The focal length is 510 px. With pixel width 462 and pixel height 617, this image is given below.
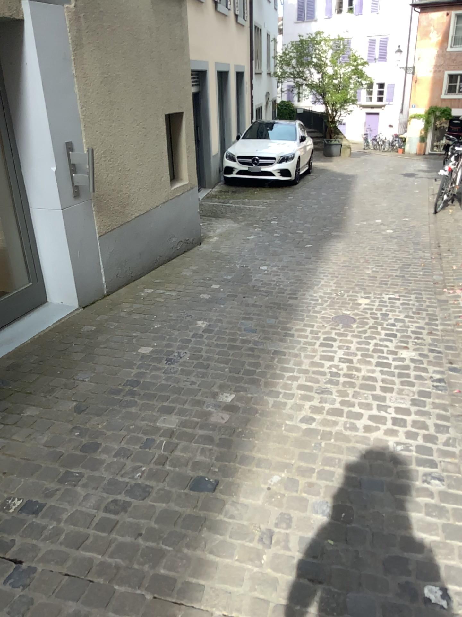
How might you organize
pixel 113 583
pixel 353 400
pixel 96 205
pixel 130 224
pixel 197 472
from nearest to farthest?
pixel 113 583 → pixel 197 472 → pixel 353 400 → pixel 96 205 → pixel 130 224

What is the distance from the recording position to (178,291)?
14.9ft

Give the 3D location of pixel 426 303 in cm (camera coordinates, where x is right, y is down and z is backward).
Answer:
(162, 2, -422)

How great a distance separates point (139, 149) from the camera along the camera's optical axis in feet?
15.6

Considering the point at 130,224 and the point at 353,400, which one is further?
the point at 130,224

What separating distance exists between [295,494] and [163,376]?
4.12 ft

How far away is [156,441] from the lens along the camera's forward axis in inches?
99.2

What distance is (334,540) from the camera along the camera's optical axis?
193 cm

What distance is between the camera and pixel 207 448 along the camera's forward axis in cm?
246

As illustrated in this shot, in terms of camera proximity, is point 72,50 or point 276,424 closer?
point 276,424

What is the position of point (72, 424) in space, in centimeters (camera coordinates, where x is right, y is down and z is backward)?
(-82, 64, -265)

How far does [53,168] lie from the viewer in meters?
3.66

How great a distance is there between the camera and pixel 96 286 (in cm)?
434

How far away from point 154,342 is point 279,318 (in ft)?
3.32

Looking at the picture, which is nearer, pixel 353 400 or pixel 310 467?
pixel 310 467

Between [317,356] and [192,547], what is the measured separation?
172 centimetres

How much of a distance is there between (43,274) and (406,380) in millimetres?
2781

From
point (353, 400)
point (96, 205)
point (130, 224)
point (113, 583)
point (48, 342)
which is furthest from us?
point (130, 224)

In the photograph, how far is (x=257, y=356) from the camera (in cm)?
339

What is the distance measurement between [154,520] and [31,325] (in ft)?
7.42

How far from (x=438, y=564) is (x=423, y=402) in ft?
3.70

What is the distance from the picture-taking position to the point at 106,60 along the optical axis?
408 cm

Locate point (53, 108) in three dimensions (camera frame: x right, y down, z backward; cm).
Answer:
(-124, -135, -355)
